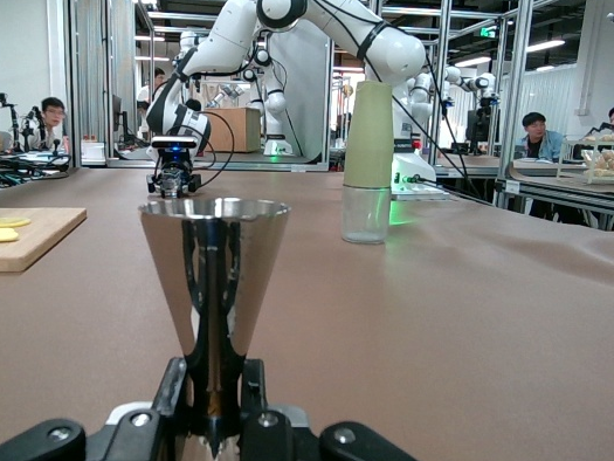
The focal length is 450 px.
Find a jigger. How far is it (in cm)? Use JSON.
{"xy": [214, 247], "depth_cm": 12.0}
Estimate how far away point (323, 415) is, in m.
0.256
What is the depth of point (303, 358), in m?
0.320
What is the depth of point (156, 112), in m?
1.116
